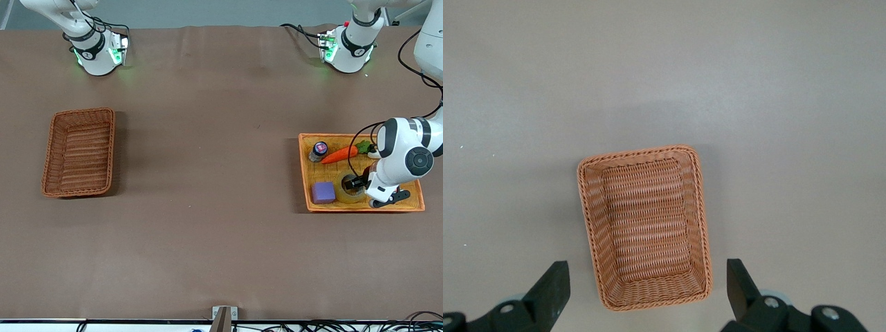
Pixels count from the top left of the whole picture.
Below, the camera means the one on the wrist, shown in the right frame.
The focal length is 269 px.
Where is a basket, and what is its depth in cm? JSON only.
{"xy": [592, 228], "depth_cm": 53.6}
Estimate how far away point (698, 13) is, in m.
0.543
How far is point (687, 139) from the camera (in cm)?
57.8
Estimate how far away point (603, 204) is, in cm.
58.2
